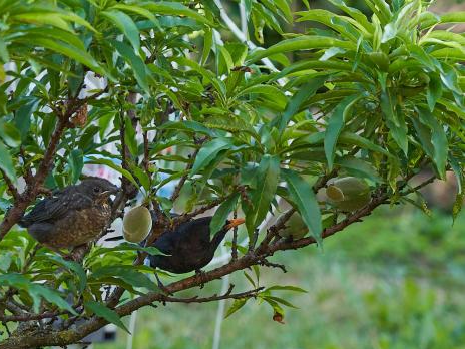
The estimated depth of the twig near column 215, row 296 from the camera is 1.54 meters.
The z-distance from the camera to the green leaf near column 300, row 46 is 1.40 meters.
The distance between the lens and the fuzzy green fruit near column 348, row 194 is 1.47 meters.
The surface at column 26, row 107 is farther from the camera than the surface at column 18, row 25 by 0.19 meters.
